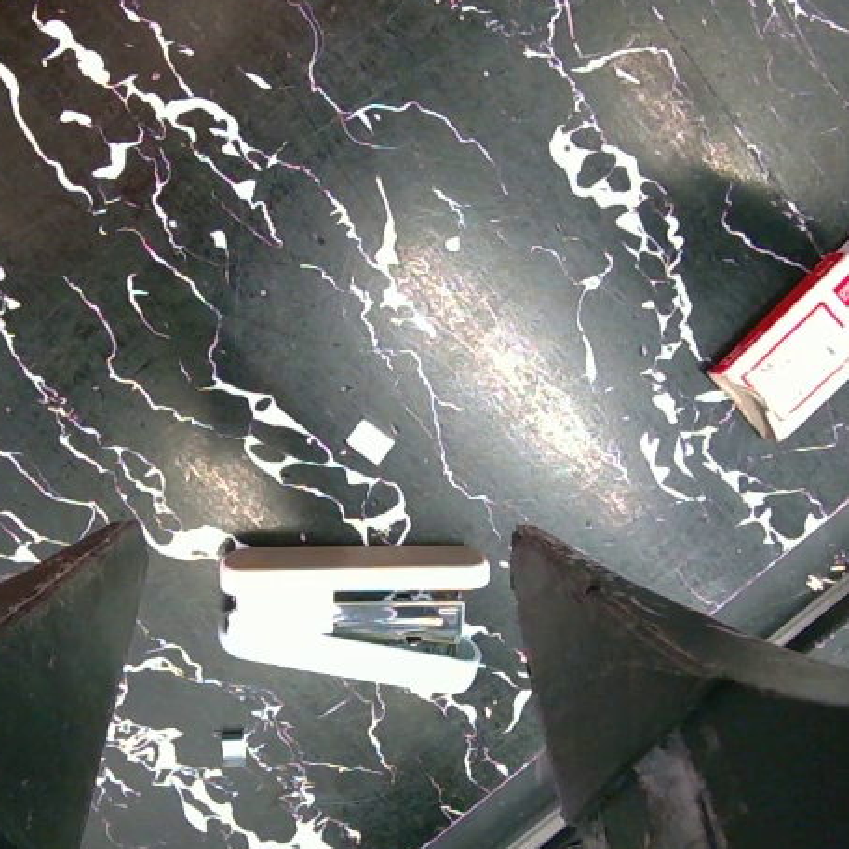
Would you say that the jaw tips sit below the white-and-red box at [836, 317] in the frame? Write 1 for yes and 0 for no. 1
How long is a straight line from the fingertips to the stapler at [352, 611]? 141 mm
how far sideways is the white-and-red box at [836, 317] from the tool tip right by 200 mm
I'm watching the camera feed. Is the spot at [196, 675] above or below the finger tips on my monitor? below
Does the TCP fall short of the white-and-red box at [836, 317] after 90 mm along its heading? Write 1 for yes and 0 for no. 1
